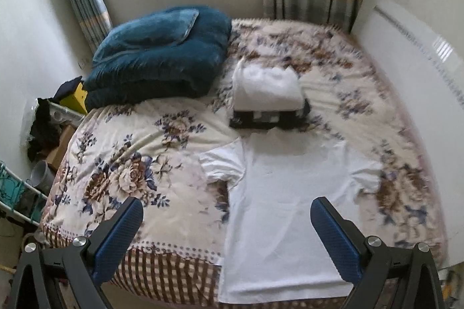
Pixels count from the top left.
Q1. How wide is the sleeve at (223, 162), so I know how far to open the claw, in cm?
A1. It's about 16.2 centimetres across.

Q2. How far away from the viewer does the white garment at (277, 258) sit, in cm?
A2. Maybe 57.0 centimetres.

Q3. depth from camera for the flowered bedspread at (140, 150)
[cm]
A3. The camera is 91.8 centimetres from the flowered bedspread at (140, 150).

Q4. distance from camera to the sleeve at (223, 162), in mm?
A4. Depth: 801 millimetres.

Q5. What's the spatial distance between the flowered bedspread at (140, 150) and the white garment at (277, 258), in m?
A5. My estimate is 0.755 metres.

